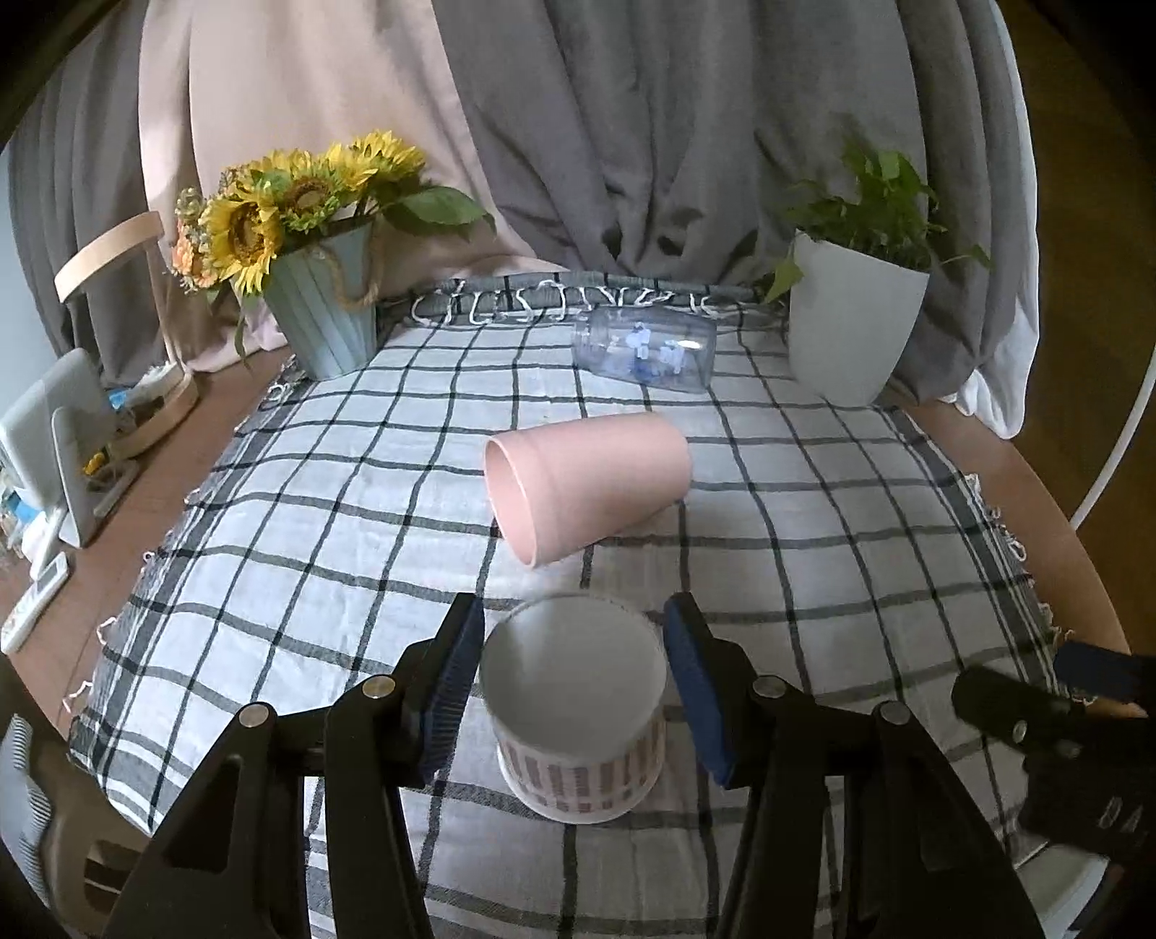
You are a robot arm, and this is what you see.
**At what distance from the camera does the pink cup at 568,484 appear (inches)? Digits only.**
8.4

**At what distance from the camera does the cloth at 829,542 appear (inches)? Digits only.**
9.7

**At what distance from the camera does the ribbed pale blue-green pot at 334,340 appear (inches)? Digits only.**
16.0

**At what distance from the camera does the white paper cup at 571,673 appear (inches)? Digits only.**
4.2

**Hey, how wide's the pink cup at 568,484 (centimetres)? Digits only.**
6.4

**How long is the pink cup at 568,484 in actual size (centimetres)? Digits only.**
11.9

